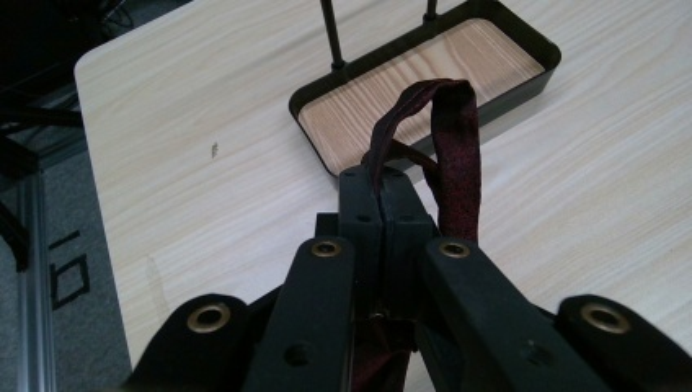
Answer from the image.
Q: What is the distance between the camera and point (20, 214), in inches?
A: ~43.7 in
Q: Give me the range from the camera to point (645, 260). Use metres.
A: ~0.223 m
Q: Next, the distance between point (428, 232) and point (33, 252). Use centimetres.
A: ~136.5 cm
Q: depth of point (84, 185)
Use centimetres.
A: ~113.0 cm
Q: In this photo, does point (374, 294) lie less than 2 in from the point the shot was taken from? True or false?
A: false
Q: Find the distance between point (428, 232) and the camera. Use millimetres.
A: ~86 mm
